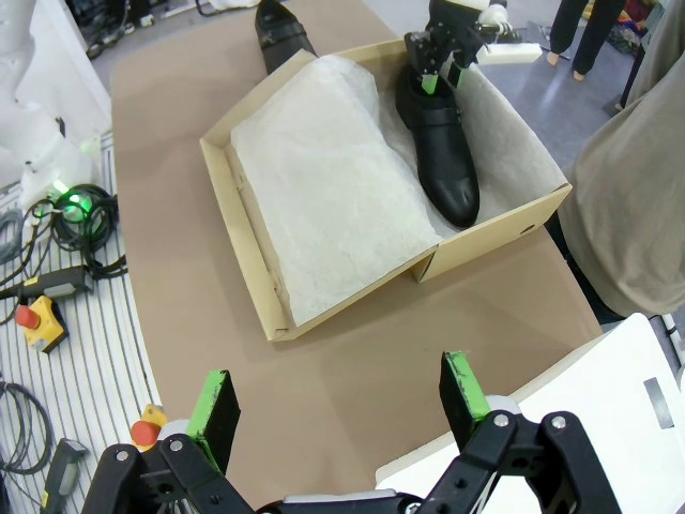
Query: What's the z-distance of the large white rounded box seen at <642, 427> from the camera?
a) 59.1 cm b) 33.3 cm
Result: b) 33.3 cm
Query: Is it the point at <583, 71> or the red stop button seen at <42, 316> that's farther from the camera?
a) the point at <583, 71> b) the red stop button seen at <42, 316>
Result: a) the point at <583, 71>
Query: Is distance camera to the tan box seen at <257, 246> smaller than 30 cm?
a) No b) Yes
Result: a) No
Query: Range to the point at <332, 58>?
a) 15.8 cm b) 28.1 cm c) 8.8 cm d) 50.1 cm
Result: d) 50.1 cm
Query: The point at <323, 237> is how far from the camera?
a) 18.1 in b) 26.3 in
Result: a) 18.1 in
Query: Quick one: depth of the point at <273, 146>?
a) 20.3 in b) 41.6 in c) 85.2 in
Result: a) 20.3 in
